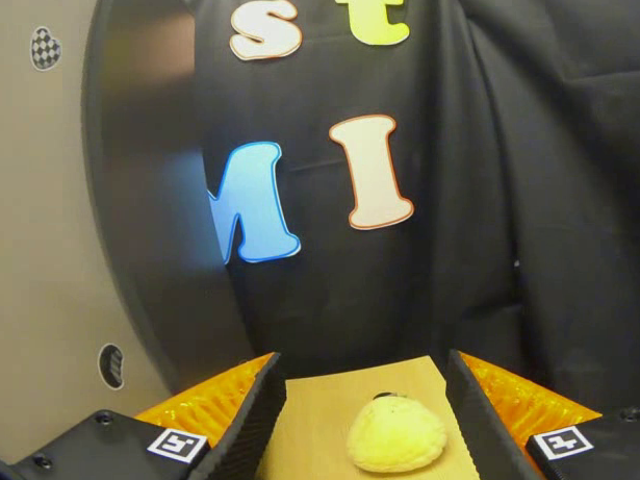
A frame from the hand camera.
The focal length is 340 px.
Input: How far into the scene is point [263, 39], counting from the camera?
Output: It's roughly 29.0 in from the lens.
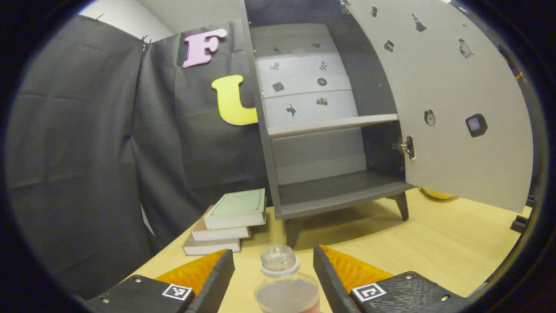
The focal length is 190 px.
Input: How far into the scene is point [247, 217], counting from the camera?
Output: It's roughly 18.6 in from the lens.
